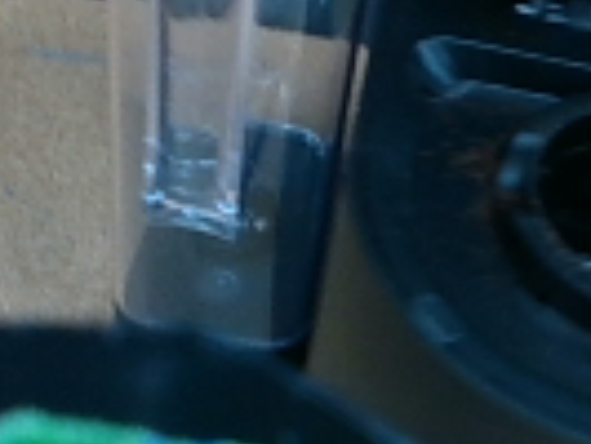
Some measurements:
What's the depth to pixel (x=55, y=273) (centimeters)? 57
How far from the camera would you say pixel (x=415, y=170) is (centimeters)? 26
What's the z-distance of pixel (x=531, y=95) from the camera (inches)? 11
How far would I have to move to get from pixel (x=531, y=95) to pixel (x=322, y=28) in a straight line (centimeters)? 13
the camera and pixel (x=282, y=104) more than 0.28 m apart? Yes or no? yes
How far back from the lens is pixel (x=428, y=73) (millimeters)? 277
